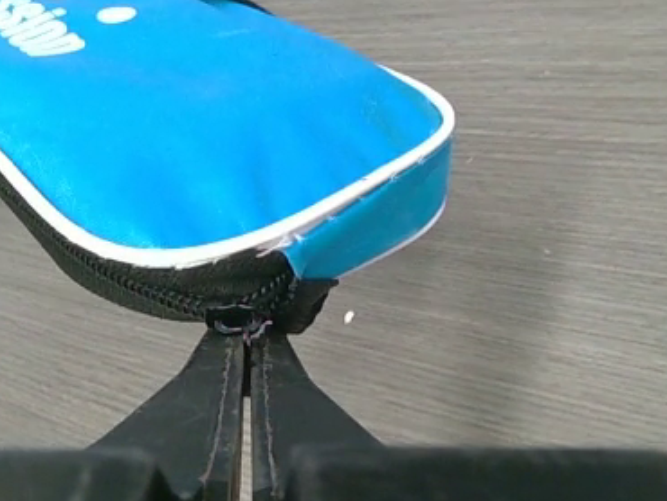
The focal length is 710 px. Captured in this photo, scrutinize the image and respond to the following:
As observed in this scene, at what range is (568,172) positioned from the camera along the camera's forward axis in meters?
0.286

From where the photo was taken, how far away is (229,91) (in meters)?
0.166

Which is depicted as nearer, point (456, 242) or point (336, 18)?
point (456, 242)

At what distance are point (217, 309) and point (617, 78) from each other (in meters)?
0.230

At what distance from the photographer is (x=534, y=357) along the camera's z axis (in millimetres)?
264

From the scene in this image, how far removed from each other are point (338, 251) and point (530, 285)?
0.160m

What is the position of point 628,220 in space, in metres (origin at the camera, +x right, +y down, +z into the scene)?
(0.107, -0.011, 0.271)

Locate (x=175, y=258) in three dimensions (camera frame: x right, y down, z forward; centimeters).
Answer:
(-2.7, 0.1, 11.8)

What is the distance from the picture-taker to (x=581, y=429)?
9.79 inches

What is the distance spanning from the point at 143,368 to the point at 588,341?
0.635 feet

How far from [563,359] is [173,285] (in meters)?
0.180

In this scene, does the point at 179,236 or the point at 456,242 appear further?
the point at 456,242

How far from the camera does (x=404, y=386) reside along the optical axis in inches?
10.93

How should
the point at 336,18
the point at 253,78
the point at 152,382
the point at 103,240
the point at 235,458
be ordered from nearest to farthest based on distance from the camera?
the point at 235,458
the point at 103,240
the point at 253,78
the point at 152,382
the point at 336,18

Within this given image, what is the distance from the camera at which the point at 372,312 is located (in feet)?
0.966

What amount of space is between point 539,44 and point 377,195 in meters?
0.210

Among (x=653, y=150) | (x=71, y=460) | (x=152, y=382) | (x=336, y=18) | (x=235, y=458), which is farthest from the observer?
(x=336, y=18)

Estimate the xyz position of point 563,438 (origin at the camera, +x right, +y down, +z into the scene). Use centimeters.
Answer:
(7.8, 6.5, 25.0)

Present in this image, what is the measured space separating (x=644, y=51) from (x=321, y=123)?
19.5 centimetres

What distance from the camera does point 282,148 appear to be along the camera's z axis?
0.146 meters

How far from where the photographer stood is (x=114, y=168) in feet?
0.454

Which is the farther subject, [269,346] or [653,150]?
[653,150]

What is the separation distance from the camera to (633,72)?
293mm
